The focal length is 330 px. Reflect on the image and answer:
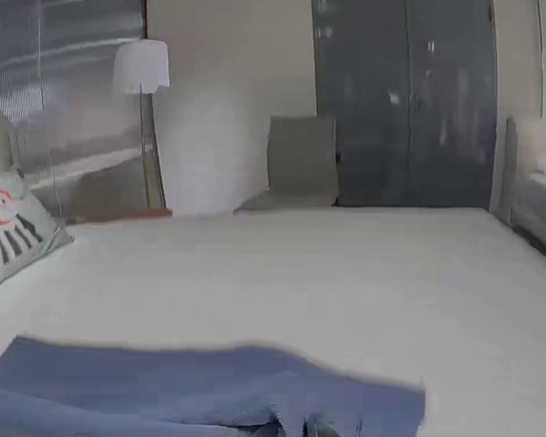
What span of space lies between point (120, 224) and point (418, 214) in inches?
41.31

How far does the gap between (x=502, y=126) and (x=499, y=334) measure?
257.1cm

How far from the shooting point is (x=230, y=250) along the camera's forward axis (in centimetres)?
78.2

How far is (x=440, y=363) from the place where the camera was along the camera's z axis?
335mm

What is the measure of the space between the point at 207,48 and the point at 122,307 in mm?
2467

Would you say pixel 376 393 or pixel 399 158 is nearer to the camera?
pixel 376 393

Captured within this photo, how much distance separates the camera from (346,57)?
2331mm

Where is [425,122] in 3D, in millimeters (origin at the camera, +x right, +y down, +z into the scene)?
(1155, -794, 2357)

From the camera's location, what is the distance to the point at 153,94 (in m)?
2.60

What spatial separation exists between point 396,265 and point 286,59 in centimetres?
223.7

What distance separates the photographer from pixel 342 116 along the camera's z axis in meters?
2.46

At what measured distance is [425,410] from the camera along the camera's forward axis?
10.62 inches

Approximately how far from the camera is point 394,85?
2.33 meters

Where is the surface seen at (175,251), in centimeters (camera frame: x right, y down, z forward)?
(-24.9, 7.8, 81.7)

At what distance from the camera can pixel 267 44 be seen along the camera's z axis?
2.40 m

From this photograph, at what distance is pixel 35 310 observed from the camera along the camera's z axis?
1.895 ft

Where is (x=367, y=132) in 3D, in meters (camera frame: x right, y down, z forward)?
(0.715, -0.688, 2.462)

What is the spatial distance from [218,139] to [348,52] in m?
1.22

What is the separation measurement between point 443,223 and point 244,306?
0.65m

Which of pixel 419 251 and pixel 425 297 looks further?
pixel 419 251

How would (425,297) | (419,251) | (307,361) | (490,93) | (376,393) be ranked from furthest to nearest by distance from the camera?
(490,93)
(419,251)
(425,297)
(307,361)
(376,393)

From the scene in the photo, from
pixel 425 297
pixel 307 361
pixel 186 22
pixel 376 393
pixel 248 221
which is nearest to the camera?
pixel 376 393
